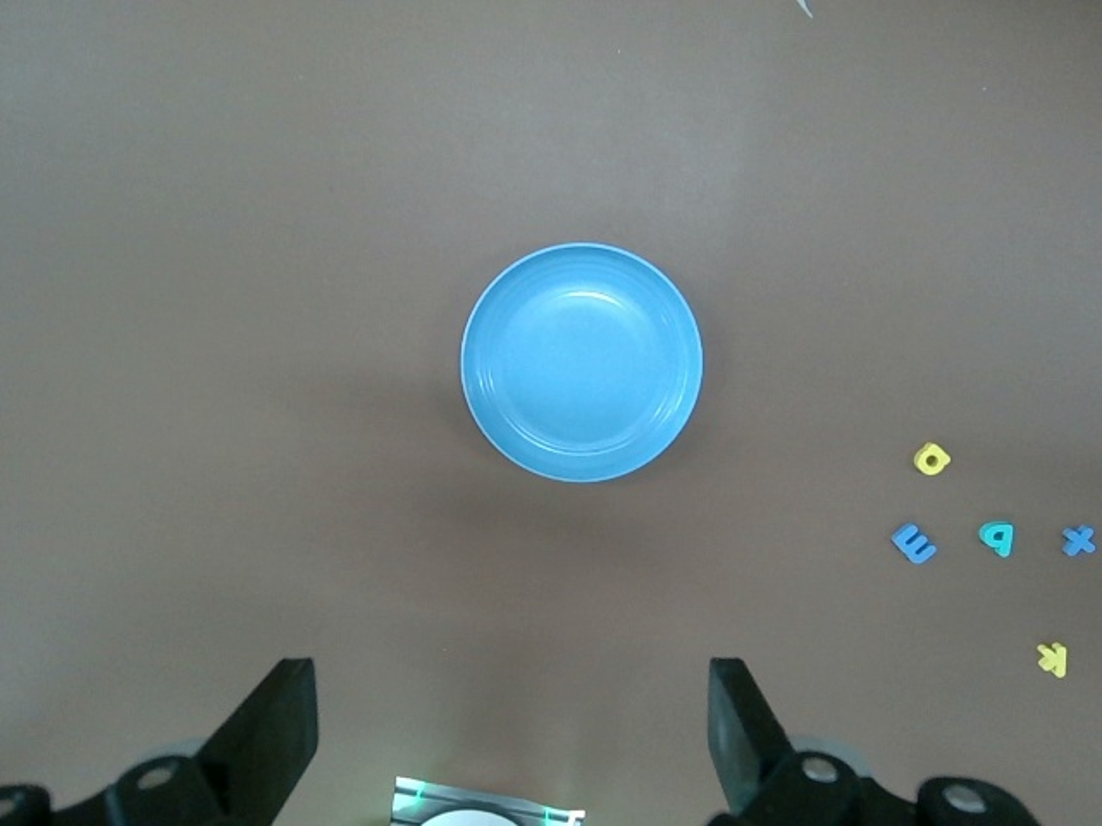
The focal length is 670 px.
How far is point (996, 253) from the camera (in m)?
0.54
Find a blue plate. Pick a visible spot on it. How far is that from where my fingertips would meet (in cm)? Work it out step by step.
Where the fingertips would meet: at (514, 672), depth ≈ 16.4 cm
Blue plate: at (584, 362), depth ≈ 56.1 cm
Ahead = object depth − fingertip depth = 56.1 − 16.4 = 39.7 cm
Right of the fingertips ≈ 3.4 cm
Down from the fingertips ≈ -11.1 cm
Total distance = √(ahead² + right² + down²) = √(39.7² + 3.4² + (-11.1)²) = 41.4 cm
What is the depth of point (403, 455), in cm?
59.0
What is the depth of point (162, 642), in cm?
63.9
